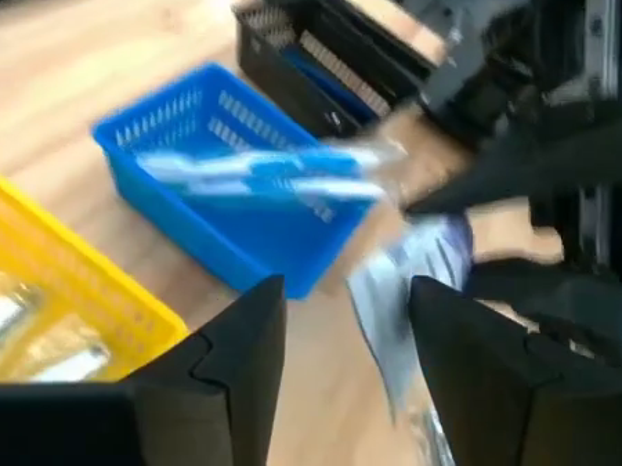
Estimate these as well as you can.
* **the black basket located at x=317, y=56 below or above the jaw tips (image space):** Above.
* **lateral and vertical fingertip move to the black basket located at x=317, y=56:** 0.005 m to the left; 0.058 m up.
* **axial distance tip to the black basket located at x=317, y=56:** 0.397 m.
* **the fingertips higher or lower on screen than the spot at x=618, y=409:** Higher.
